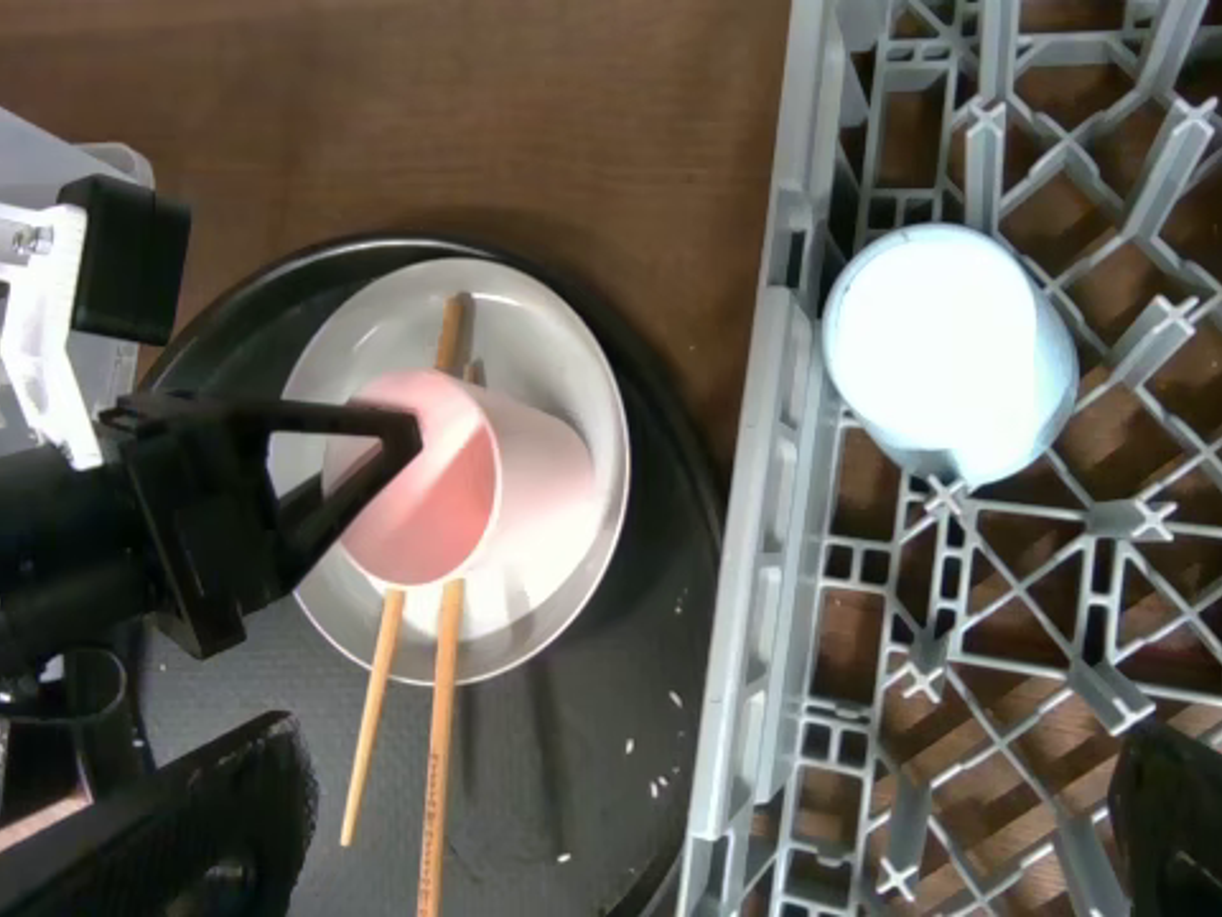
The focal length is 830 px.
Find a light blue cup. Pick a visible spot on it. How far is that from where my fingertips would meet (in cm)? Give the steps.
Where the fingertips would meet: pixel (699, 760), depth ≈ 9.5 cm
Light blue cup: pixel (948, 352), depth ≈ 21.7 cm
Ahead = object depth - fingertip depth = 21.7 - 9.5 = 12.2 cm
Right of the fingertips ≈ 6.5 cm
Down from the fingertips ≈ -6.2 cm
Total distance = √(ahead² + right² + down²) = √(12.2² + 6.5² + (-6.2)²) = 15.2 cm
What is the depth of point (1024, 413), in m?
0.230
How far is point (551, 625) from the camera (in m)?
0.344
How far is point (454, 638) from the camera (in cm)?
34.9
